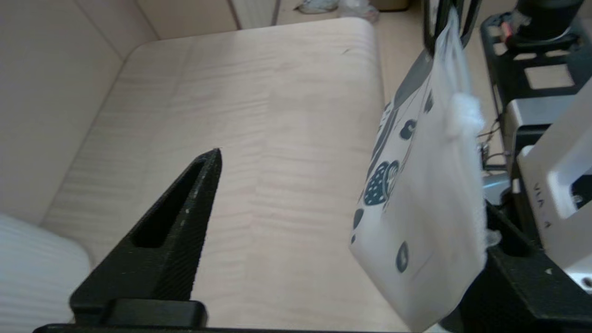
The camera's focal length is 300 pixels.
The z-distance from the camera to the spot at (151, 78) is 40.8 centimetres.
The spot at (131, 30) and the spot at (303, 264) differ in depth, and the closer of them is the spot at (303, 264).
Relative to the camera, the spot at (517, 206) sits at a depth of 44.0 centimetres.
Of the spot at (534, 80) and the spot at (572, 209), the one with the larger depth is the spot at (534, 80).
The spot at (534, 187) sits 40.4 centimetres from the camera.
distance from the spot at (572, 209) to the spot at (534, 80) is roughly 24.8 centimetres
